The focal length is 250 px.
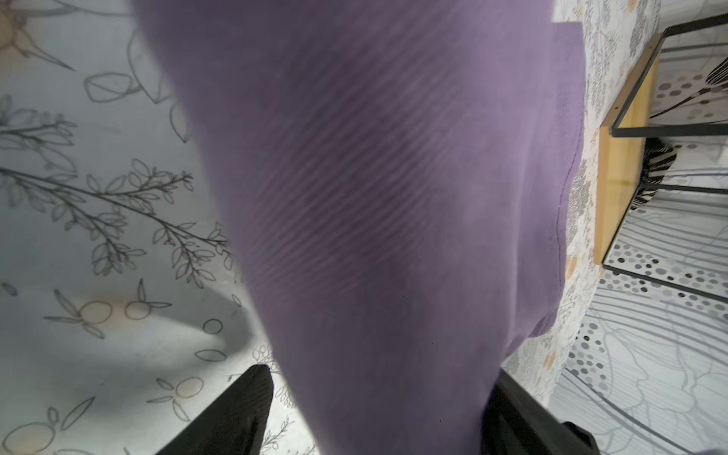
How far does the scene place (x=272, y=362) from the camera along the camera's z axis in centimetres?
11.2

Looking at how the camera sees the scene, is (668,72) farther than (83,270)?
Yes

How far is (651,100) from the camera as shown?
424mm

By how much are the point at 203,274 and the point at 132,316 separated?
0.021m

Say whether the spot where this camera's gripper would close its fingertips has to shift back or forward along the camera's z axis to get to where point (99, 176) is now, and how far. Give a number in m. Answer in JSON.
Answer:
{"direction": "back", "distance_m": 0.028}

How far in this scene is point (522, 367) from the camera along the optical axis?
1.205 feet

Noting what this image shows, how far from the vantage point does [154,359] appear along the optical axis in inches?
3.34

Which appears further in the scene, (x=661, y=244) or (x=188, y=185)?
(x=661, y=244)

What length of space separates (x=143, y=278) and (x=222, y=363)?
0.140ft

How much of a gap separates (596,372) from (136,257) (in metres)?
0.821

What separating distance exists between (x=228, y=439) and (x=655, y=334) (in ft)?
2.711

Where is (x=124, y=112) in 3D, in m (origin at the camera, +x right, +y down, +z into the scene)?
(-0.064, -0.029, 0.067)

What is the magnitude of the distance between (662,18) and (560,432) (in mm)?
593

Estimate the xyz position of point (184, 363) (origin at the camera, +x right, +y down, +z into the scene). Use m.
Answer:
(-0.064, 0.045, 0.091)

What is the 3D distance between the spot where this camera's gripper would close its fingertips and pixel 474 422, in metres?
0.038

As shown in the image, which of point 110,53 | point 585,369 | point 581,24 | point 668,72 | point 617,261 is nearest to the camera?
point 110,53

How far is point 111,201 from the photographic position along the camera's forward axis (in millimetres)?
70

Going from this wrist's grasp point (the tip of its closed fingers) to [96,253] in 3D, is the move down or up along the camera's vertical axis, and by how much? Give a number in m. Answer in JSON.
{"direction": "up", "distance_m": 0.044}

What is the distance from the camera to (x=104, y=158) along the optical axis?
0.067m

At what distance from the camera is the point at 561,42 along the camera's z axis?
0.196 meters

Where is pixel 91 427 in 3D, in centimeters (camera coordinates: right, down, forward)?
(-8.5, 5.8, 7.9)

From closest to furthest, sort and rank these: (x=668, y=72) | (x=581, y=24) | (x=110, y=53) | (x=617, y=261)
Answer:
(x=110, y=53) → (x=581, y=24) → (x=668, y=72) → (x=617, y=261)

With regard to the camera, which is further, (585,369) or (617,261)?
(617,261)

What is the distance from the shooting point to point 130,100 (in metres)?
0.068

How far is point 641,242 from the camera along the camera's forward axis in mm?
629

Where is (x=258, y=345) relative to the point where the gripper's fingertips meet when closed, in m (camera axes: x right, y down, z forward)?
(-0.045, -0.004, 0.011)

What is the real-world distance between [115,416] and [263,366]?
0.046 m
